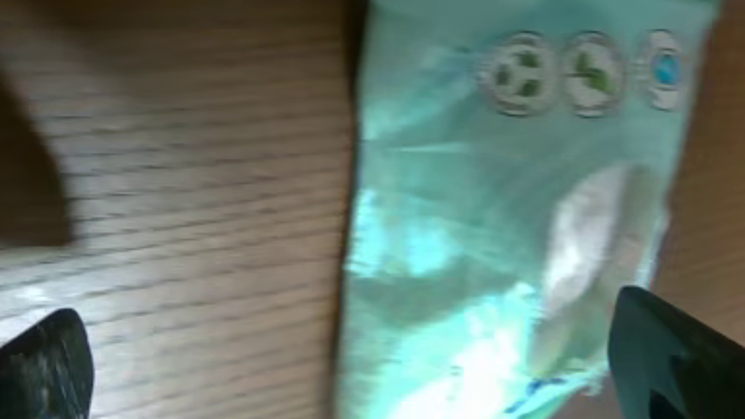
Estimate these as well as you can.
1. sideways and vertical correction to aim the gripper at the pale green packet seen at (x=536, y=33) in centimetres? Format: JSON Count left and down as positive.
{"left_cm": -4.0, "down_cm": -3.6}
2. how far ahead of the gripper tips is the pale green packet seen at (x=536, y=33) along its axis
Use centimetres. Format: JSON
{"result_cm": 5.0}
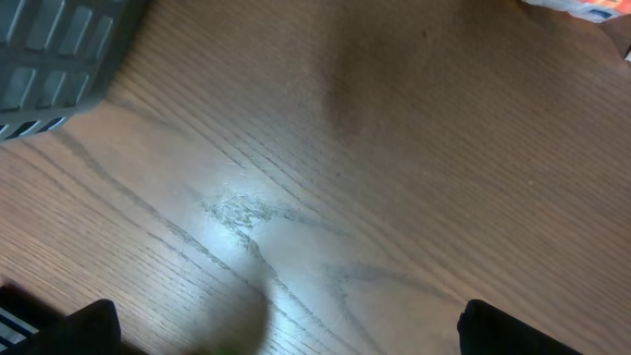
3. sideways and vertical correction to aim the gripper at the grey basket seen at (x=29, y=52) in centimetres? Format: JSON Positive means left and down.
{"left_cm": 11.5, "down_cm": -6.1}
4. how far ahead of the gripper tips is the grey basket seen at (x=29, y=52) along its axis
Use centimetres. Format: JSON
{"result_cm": 9.9}
